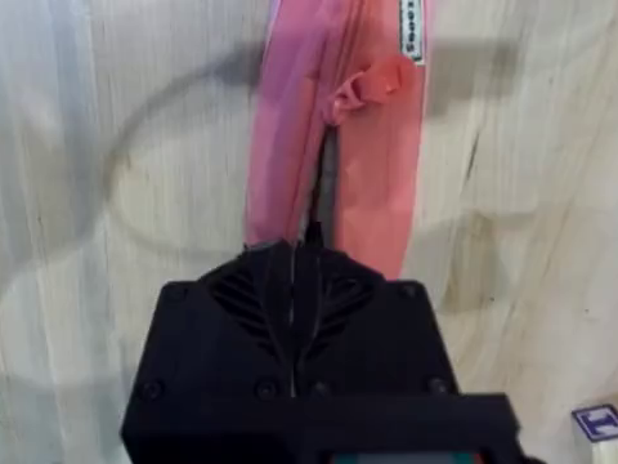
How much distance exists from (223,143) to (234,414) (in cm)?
19.8

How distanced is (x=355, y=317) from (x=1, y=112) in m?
0.258

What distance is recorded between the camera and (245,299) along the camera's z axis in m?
0.164

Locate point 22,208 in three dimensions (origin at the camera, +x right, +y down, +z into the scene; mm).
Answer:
(-189, -16, 303)

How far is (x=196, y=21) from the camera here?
260 millimetres

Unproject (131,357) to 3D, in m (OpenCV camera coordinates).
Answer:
(-0.132, 0.094, 0.348)

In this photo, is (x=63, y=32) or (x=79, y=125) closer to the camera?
(x=63, y=32)

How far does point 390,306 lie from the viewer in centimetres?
16.2

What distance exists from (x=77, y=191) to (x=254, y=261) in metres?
0.182

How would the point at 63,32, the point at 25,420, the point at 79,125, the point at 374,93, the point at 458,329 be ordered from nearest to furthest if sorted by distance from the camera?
the point at 374,93, the point at 63,32, the point at 79,125, the point at 458,329, the point at 25,420

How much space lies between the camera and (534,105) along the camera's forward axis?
0.275 metres

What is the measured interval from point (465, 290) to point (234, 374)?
226 millimetres

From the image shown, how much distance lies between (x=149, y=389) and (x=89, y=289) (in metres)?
0.227

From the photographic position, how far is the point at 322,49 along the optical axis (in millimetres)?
182

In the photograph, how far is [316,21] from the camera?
0.181m

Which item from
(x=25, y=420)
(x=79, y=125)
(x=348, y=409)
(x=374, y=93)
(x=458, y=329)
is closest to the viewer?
(x=348, y=409)

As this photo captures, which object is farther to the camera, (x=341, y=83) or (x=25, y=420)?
(x=25, y=420)

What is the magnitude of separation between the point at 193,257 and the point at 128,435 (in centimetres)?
20.6

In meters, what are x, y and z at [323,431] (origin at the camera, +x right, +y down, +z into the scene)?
(0.003, 0.047, 0.113)

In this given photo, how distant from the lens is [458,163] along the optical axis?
289 mm

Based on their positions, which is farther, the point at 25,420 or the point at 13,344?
the point at 25,420

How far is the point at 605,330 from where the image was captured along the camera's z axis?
0.332 meters

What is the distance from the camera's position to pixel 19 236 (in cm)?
31.1
